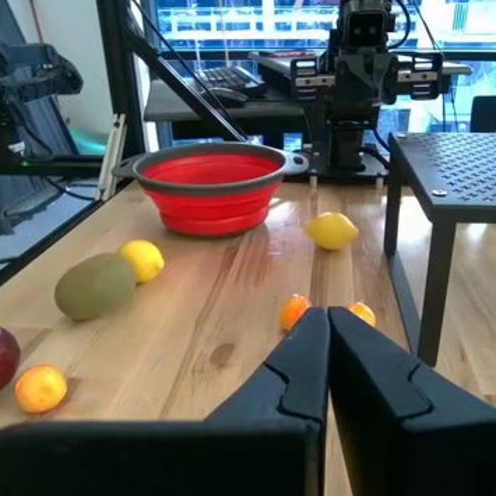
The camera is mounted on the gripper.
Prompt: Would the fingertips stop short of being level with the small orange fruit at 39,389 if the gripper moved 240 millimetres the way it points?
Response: Nope.

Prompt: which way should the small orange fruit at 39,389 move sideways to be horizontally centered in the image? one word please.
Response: right

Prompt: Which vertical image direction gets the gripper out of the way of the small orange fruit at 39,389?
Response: up

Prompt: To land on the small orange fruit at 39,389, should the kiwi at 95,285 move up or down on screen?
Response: down

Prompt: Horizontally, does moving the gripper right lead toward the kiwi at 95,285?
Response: Nope.

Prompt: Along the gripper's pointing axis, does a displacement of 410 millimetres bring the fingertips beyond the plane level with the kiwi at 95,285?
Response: Yep.

